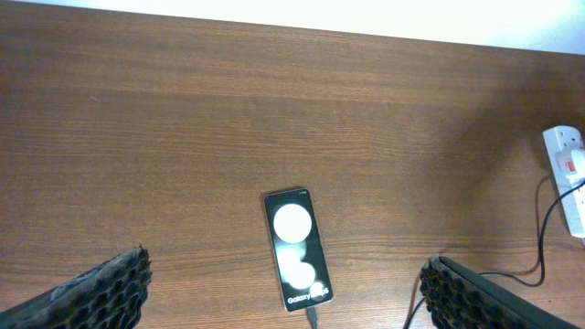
**Question:** what is distance between the spot at (481, 203) and the spot at (49, 128)
Answer in cm. Leave out the unit.
**Answer:** 69.9

**Question:** distance from camera to the spot at (117, 90), in cm? Leave out the unit.
**Answer:** 45.6

**Question:** Please tell me the depth of the spot at (481, 203) as seen from the camera. Answer in cm. Leave out the unit.
**Answer:** 51.9

**Question:** is the spot at (487, 174) further away than 100cm from cam
Reply YES or NO.
**Answer:** NO

**Question:** How much distance separates the camera from the spot at (139, 267), in cm? Leave out the unit.
**Answer:** 8.9

